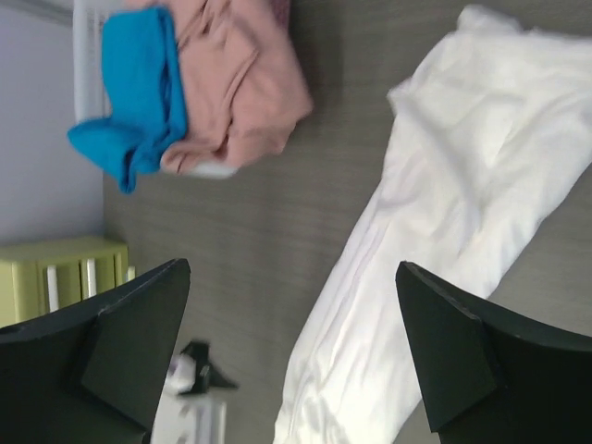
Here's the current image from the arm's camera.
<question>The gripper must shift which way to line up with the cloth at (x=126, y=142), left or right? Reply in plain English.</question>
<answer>To bring the tool in line with the cloth at (x=126, y=142), nudge it left.</answer>
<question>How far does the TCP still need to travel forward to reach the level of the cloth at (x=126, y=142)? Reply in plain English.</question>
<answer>Along where the gripper points, the separation between its tips and the cloth at (x=126, y=142) is 0.263m.</answer>
